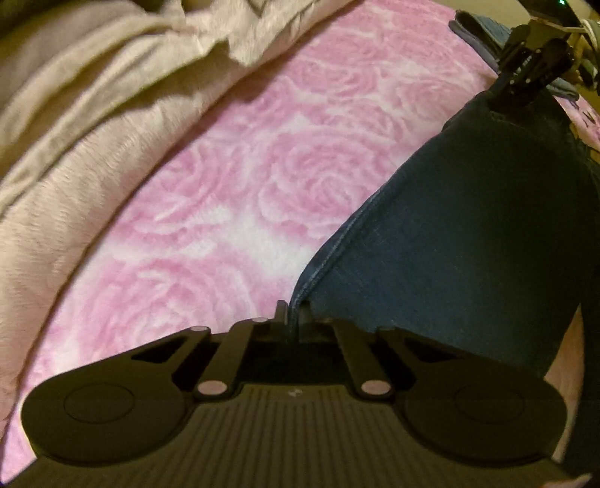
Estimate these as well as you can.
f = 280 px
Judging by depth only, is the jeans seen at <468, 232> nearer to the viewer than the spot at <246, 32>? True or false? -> true
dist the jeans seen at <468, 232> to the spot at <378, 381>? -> 140 millimeters
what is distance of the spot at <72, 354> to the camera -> Somewhere near 141 millimeters.
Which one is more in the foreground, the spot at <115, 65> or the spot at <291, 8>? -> The spot at <115, 65> is closer.
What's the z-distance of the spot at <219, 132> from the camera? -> 219 millimeters.
